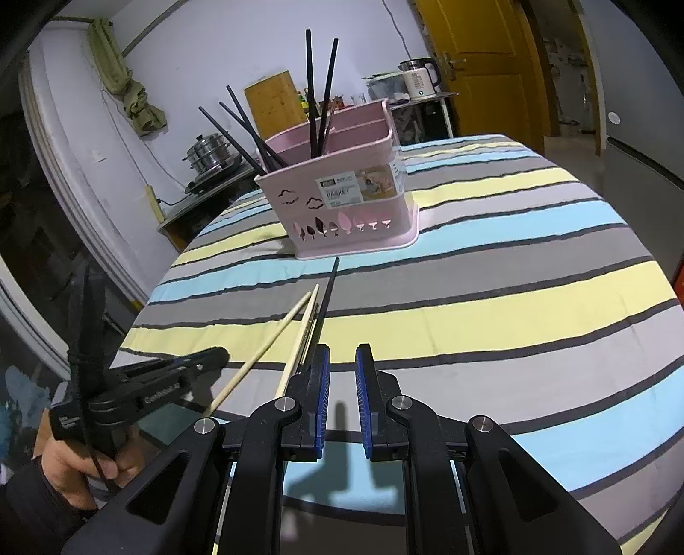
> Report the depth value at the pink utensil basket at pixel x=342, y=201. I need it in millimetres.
244 millimetres
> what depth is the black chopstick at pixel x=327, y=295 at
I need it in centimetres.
24.6 centimetres
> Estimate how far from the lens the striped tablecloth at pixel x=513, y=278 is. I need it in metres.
0.177 metres
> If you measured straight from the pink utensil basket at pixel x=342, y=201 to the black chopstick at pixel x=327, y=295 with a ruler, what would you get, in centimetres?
9.1 centimetres
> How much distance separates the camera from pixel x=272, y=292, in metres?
0.281 metres
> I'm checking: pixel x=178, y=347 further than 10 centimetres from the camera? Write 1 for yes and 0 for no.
1
